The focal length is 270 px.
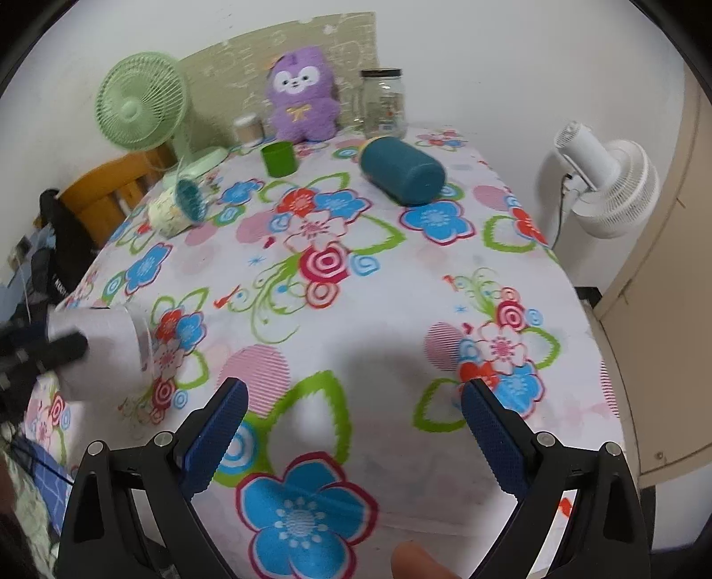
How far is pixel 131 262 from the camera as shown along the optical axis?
0.306 metres

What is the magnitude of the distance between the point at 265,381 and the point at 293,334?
4.2 centimetres

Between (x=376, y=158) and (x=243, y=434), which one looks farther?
(x=376, y=158)

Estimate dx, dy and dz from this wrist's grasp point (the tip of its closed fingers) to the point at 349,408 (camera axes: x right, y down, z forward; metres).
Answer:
(-0.004, 0.029, 0.036)

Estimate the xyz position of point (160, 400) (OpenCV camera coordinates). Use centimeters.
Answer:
(-16.0, 7.9, 17.6)

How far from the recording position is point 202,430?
0.072m

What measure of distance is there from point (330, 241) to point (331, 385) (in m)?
0.147

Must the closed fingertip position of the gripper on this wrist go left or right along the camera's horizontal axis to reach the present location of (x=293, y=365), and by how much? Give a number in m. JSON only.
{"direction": "left", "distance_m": 0.044}

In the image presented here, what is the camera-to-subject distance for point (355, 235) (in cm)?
26.8

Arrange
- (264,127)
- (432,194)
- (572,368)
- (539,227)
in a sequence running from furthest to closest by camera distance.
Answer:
(539,227) > (264,127) > (432,194) > (572,368)

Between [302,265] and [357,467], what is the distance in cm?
17.7

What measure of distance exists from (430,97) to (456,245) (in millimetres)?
472

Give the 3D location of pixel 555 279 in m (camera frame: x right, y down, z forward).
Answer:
(0.193, -0.025, 0.210)

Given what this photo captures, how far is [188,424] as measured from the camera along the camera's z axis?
0.073m

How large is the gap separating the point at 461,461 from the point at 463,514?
35 mm

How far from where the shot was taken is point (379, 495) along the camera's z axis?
0.130 metres

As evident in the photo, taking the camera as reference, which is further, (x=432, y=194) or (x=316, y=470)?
(x=432, y=194)

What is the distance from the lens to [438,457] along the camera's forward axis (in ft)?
0.458

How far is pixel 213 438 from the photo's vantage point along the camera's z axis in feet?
0.250

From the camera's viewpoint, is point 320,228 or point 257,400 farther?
point 320,228

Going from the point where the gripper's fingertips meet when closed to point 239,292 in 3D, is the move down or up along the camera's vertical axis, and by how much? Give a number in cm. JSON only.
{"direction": "up", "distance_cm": 4.7}

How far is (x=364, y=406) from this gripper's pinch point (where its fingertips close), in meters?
0.046

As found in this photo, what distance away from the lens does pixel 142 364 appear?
156mm

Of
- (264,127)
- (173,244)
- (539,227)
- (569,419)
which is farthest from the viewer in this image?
(539,227)

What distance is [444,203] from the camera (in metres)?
0.293

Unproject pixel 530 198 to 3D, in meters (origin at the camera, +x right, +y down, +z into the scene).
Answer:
(0.526, -0.316, 0.646)
